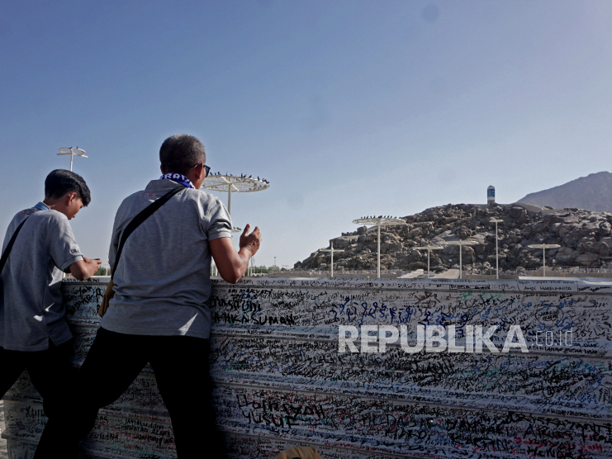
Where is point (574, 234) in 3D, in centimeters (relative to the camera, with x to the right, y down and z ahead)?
(3640, 74, 6136)

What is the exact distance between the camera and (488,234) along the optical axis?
73.2 metres

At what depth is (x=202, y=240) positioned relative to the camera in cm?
199

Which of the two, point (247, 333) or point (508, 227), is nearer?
point (247, 333)

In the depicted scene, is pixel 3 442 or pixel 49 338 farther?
pixel 3 442

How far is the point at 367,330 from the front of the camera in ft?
7.07

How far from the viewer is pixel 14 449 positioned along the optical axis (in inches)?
109

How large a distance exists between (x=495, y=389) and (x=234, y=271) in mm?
1280

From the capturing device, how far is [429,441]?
81.2 inches

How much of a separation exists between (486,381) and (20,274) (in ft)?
8.03

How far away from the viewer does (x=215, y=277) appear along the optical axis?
8.39ft

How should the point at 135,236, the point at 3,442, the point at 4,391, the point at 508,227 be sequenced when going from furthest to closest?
the point at 508,227 → the point at 3,442 → the point at 4,391 → the point at 135,236

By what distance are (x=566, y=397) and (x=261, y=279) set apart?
147cm

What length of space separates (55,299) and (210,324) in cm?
104

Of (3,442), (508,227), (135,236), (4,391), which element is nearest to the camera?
(135,236)

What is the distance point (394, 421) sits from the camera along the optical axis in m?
2.10

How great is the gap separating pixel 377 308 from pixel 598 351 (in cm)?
92

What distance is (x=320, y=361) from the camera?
2.22 m

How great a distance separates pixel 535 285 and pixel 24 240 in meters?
2.59

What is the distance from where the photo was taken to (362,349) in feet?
7.07

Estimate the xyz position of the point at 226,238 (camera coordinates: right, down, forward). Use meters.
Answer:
(-0.36, 0.04, 2.01)

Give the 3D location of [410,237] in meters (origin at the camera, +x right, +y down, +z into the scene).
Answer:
(18.55, 1.42, 79.87)

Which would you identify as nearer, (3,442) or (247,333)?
(247,333)
